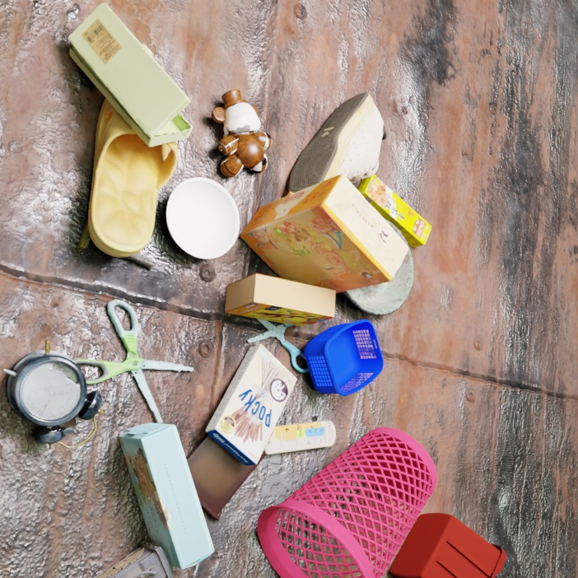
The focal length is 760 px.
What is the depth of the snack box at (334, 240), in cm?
104.7
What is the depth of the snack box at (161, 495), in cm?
94.3
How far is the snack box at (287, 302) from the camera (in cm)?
105.3
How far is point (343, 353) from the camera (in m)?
1.094
